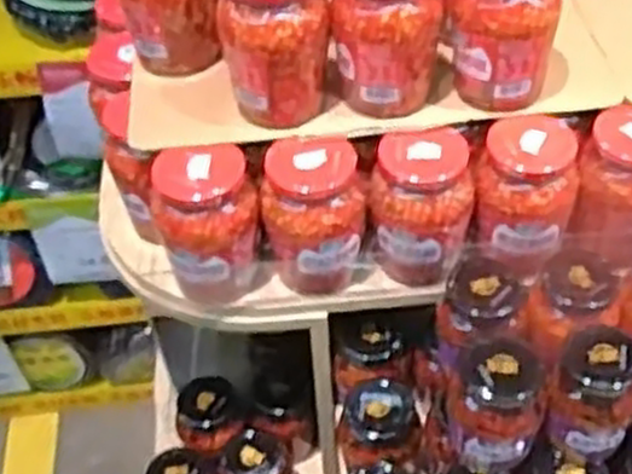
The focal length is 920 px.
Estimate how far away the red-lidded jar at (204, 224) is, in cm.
71.9
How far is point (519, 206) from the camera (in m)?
0.697
